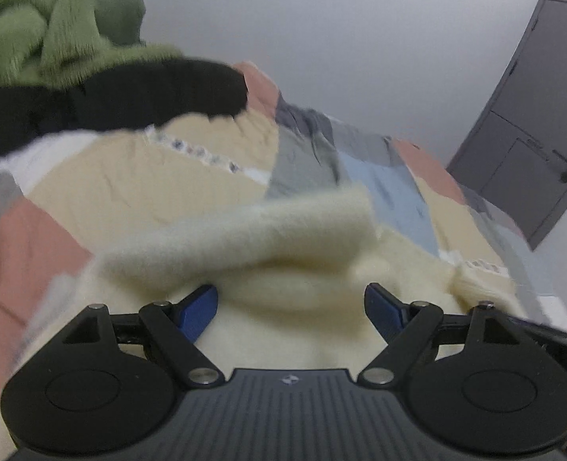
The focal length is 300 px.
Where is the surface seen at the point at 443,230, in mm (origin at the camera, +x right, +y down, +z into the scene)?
(298, 2, 498)

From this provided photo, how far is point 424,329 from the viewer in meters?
0.082

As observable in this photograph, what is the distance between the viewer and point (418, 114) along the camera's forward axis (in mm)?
1742

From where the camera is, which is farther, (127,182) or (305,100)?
(305,100)

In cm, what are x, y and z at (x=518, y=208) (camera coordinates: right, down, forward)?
(130.8, -11.0, 126.0)

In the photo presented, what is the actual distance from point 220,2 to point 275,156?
4.723 ft

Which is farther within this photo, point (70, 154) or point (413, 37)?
point (413, 37)

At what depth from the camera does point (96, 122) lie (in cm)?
32.2

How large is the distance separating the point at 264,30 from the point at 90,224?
64.42 inches

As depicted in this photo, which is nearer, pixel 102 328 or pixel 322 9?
pixel 102 328

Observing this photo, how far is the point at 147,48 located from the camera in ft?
1.301

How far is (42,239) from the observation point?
7.48 inches

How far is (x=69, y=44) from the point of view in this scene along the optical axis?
10.50 inches

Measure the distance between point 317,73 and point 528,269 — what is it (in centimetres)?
152.6

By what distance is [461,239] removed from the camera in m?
0.505

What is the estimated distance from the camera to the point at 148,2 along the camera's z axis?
47.57 inches

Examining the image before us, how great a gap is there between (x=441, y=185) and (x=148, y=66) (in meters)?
0.681
